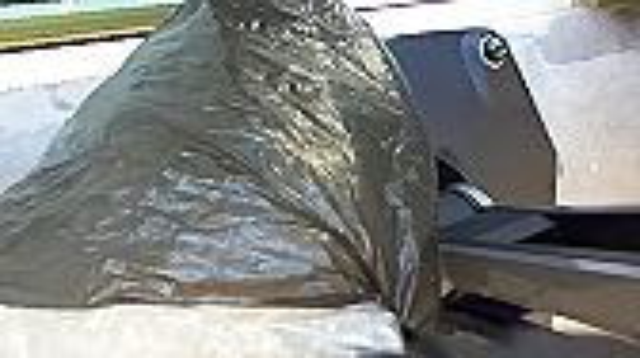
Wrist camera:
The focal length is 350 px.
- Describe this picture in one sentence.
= A shiny, wrinkled dark grey plastic bag fills much of the view over a pale surface, with dark gripper parts on the right.
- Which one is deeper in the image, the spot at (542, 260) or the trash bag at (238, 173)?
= spot at (542, 260)
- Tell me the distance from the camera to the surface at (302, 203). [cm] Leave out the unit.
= 13
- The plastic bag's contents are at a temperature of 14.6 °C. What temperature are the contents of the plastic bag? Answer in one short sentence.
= The contents of the plastic bag are at 14.6 °C.
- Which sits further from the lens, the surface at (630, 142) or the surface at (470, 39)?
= surface at (630, 142)
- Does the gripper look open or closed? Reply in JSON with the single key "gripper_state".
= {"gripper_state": "closed"}
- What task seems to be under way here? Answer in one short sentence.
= The gripper seems to be picking up or moving a plastic bag.
